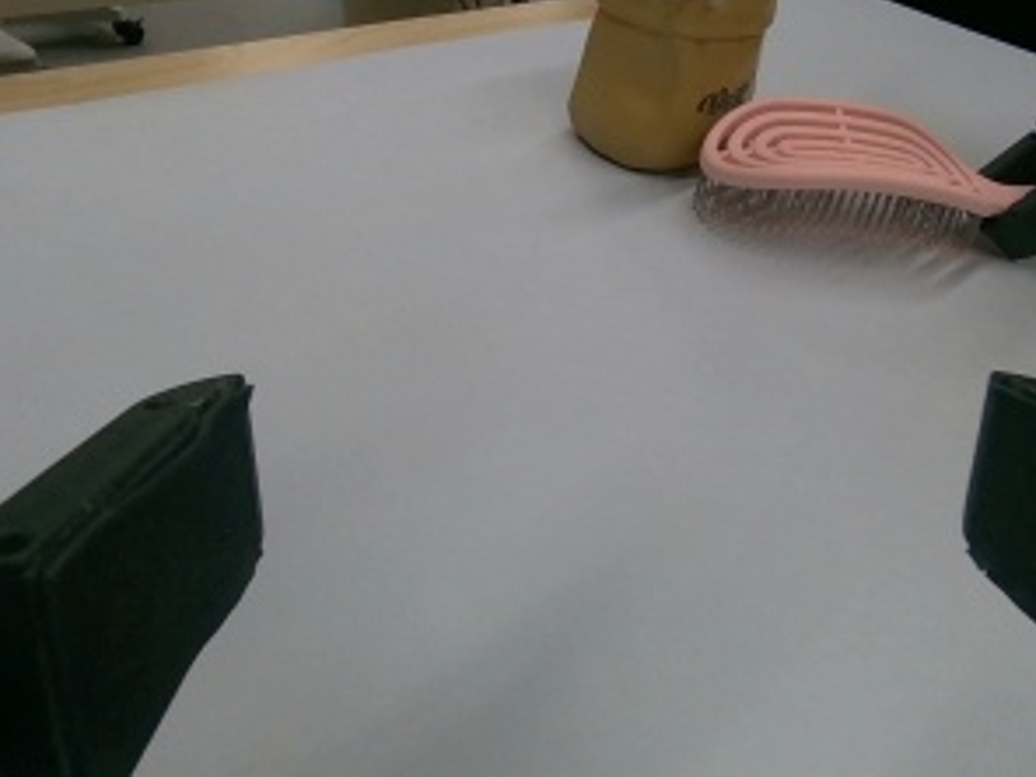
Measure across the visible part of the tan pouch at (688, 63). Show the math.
True size ≈ 7.3 cm
Edge pixels: (591, 36), (752, 81)
Apparent size = √((752 − 591)² + (81 − 36)²) = 167 px
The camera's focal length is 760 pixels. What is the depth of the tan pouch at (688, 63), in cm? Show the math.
Depth = focal length × true size ÷ apparent size = 760 × 7.3 ÷ 167 = 33.2 cm
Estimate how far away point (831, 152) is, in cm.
30.4
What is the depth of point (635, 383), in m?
0.24
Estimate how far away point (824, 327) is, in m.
0.27
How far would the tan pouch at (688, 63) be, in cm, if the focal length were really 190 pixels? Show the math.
Depth = focal length × true size ÷ apparent size = 190 × 7.3 ÷ 167 = 8.3 cm
